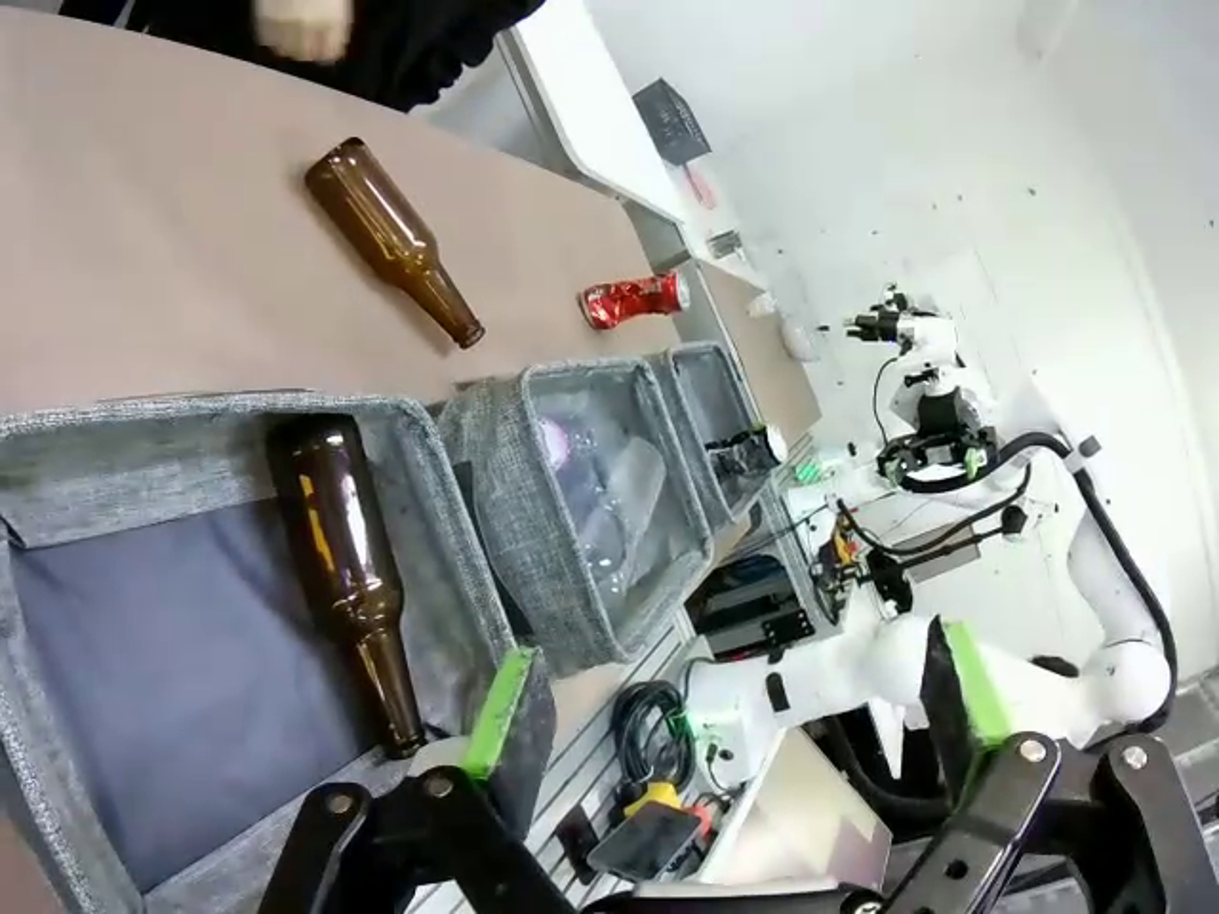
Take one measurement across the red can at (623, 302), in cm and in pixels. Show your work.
Actual size ≈ 12.9 cm
Endpoints: (584, 312), (687, 286)
Size in pixels = √((687 − 584)² + (312 − 286)²) = 106 px
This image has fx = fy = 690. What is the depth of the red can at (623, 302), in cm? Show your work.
Distance from the camera = focal length × actual size / size in pixels = 690 × 12.9 / 106 = 84.0 cm
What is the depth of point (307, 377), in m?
0.42
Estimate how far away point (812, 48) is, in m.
2.75
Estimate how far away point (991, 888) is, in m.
0.06
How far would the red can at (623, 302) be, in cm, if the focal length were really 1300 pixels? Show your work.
Distance from the camera = focal length × actual size / size in pixels = 1300 × 12.9 / 106 = 158.2 cm
